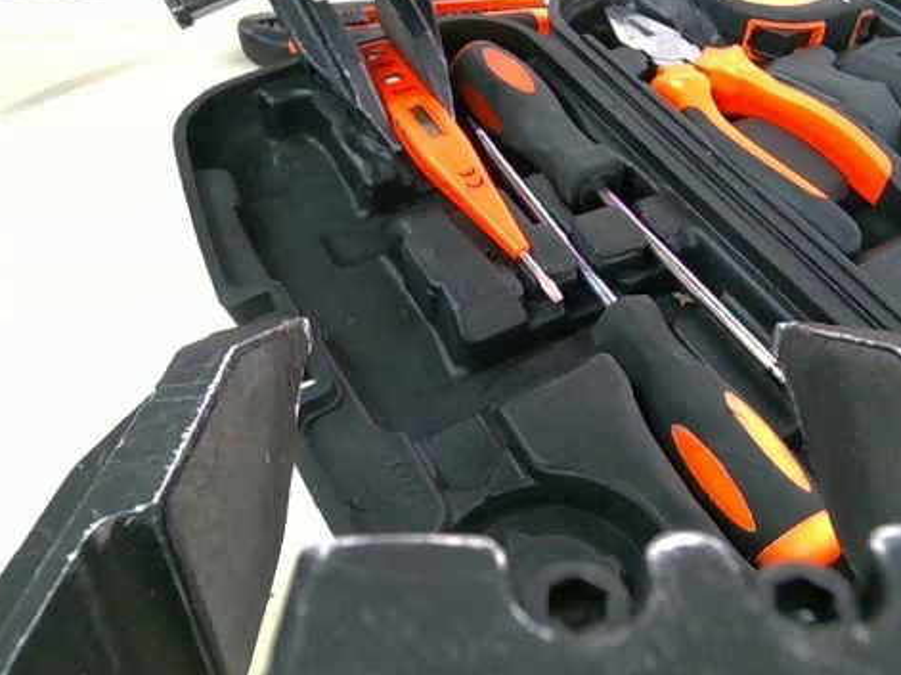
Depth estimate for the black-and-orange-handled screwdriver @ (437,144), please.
24.3 centimeters
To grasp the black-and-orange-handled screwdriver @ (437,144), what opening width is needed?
1.6 centimeters
